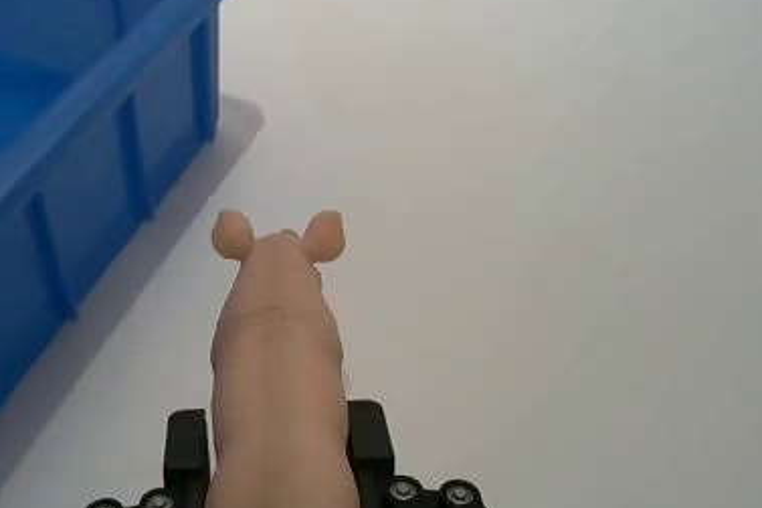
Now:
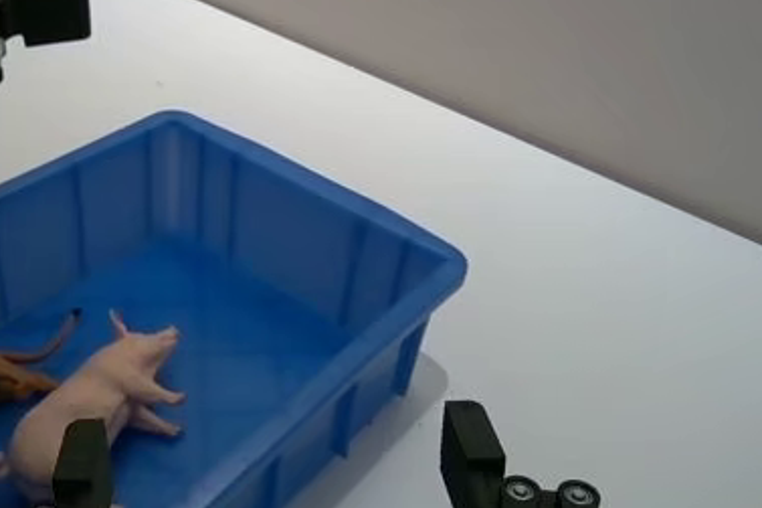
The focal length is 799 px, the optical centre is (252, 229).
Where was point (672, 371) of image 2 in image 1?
[504, 55]
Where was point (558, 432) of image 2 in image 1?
[395, 140]
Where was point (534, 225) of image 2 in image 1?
out of view
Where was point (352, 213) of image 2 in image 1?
out of view
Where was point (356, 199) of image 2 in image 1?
out of view
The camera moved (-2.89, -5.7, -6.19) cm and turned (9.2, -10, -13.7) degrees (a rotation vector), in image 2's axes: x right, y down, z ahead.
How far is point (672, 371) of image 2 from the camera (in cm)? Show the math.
Match in image 1: (504, 55)
Lens distortion: small
With the camera's turn undone = (504, 55) rotated by (-9.2, 10, 13.7) degrees = (683, 262)
Parallax in y = 262 − 371 = -109 px
Pixels from centre = 262 − 229 = 33 px
Depth = (focal length × move down − pixels from centre × move ahead) / parallax = (799 × (-5.7) − 33 × (-6.19)) / (-109) = (-4554.3 − (-204.27)) / (-109) = -4350.03 / (-109) = 39.9 cm
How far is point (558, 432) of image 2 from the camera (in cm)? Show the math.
Match in image 1: (395, 140)
Lens distortion: small
With the camera's turn undone = (395, 140) rotated by (-9.2, 10, 13.7) degrees = (546, 322)
Parallax in y = 322 − 432 = -110 px
Pixels from centre = 322 − 229 = 93 px
Depth = (focal length × move down − pixels from centre × move ahead) / parallax = (799 × (-5.7) − 93 × (-6.19)) / (-110) = (-4554.3 − (-575.67)) / (-110) = -3978.63 / (-110) = 36.2 cm
